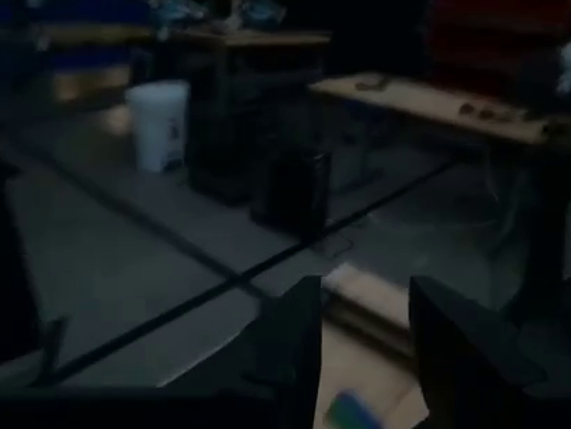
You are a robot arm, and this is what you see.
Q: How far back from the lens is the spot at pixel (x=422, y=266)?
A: 255.9 centimeters
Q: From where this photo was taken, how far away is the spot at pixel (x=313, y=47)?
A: 396.9 centimeters
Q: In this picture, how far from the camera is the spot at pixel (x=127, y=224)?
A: 293.6 centimeters
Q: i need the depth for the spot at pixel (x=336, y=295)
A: 87.7 centimeters
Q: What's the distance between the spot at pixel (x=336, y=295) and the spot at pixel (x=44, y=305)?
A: 184.3 centimeters
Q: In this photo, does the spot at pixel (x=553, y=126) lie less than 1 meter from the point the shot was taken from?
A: No
